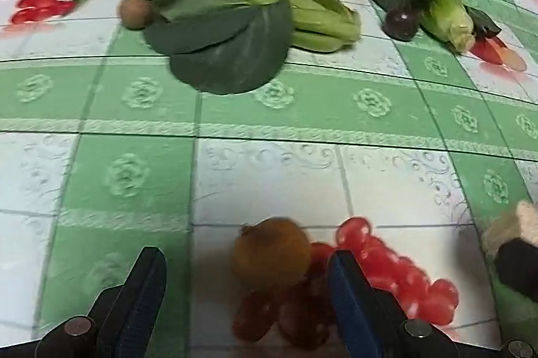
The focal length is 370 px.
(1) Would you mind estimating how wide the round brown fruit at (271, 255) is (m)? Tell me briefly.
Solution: Measured across, the round brown fruit at (271, 255) comes to 0.027 m.
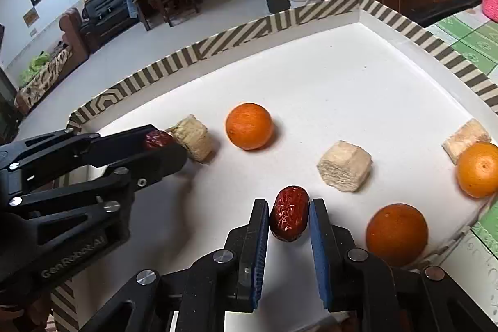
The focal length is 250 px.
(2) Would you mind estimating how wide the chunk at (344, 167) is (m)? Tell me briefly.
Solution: Measured across, the chunk at (344, 167) comes to 0.027 m.
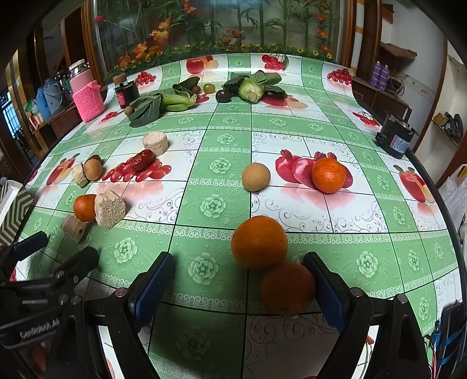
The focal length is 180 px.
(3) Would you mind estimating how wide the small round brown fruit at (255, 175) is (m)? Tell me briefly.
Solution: Measured across, the small round brown fruit at (255, 175) comes to 0.023 m.
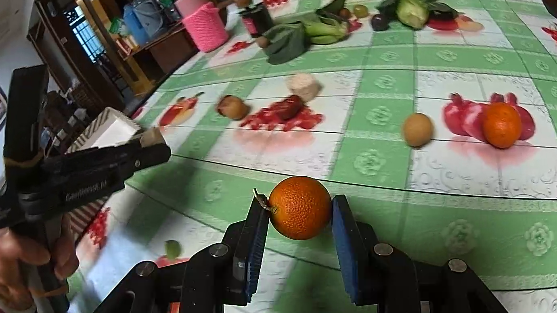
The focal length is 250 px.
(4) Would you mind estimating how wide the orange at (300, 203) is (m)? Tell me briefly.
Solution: Measured across, the orange at (300, 203) comes to 0.028 m.
